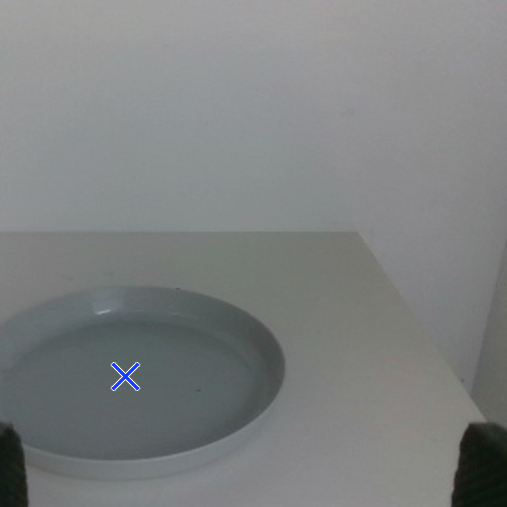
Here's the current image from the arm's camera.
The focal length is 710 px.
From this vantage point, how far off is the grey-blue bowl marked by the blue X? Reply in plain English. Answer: 436 mm from the camera.
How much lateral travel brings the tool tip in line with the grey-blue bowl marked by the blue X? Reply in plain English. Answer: 55 mm left, approximately.
